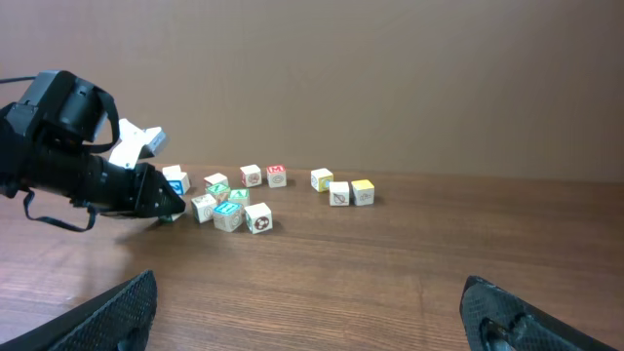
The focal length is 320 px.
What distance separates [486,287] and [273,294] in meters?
0.291

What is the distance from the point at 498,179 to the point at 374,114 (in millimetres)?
261

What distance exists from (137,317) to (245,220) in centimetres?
39.4

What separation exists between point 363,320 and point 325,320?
0.038m

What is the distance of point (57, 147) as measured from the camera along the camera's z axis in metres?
0.334

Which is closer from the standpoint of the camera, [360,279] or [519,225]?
[360,279]

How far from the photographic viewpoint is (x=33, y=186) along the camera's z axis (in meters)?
0.327

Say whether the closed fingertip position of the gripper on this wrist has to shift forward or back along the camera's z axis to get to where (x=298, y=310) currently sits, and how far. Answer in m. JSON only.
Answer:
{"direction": "forward", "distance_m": 0.228}

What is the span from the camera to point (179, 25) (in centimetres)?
57.1

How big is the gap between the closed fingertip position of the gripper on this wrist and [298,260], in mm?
307

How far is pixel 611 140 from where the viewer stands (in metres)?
0.542

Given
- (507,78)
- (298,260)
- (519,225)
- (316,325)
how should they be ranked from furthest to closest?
1. (507,78)
2. (519,225)
3. (298,260)
4. (316,325)

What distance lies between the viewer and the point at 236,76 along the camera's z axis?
1.949 ft

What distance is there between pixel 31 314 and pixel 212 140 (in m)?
0.405

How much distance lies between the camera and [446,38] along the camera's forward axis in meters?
0.516

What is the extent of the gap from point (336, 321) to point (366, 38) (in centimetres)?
44.2

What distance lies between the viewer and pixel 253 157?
66.0 centimetres

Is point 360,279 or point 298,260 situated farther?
point 298,260

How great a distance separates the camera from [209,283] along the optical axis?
360 millimetres

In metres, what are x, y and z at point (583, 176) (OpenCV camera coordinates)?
(0.504, 0.004, 0.574)

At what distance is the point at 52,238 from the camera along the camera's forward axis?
1.466ft

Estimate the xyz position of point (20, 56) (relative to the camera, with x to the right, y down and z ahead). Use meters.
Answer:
(-0.589, -0.243, 0.642)

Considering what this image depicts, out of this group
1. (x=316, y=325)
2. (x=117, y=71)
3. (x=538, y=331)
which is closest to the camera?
(x=538, y=331)

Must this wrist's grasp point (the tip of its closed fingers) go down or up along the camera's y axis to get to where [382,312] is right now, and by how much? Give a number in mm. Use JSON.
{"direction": "down", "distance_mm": 104}

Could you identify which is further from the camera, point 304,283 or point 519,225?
point 519,225

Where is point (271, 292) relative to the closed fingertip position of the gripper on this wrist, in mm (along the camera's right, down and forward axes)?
(-41, 94, 251)

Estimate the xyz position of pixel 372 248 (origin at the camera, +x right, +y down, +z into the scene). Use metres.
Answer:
(0.084, 0.096, 0.413)
